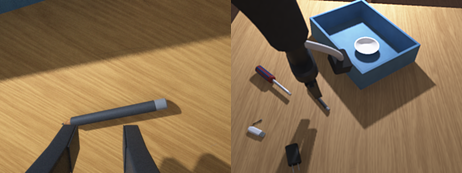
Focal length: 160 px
distance the pen at (119,112) and pixel (124,98)
Answer:
0.6 inches
Say how far pixel (64,70) is from pixel (51,78).
a) 5.9 inches
b) 2.9 inches
c) 1.4 inches
d) 0.7 inches
Answer:
d
Compute the depth of pixel (124,98) in camera coordinates.
a) 5.9 inches
b) 11.0 inches
c) 20.7 inches
d) 3.1 inches
Answer:
a
What's the distance to pixel (51,78) from the camera position?
a) 1.5 inches
b) 6.3 inches
c) 3.1 inches
d) 0.7 inches
Answer:
b
Along the viewing direction, how far away is the pen at (119,112)?
a) 2.7 inches
b) 1.3 inches
c) 11.7 inches
d) 5.6 inches
Answer:
d
